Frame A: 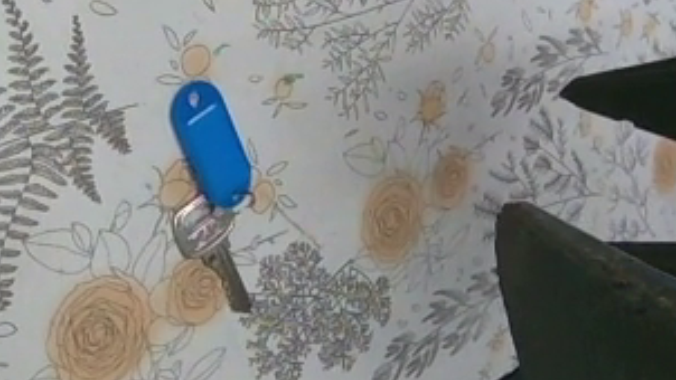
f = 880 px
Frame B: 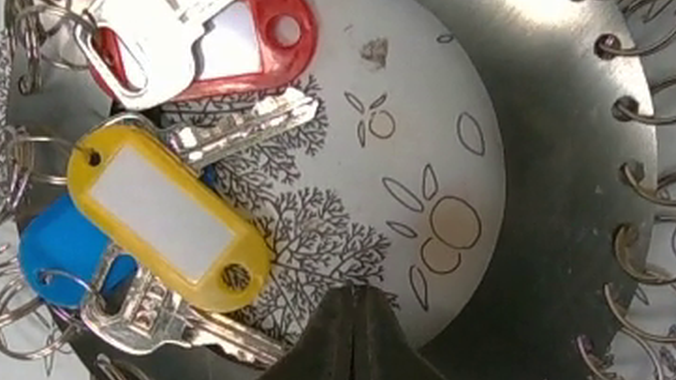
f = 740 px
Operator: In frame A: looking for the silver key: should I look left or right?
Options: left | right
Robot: left
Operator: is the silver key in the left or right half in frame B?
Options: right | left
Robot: left
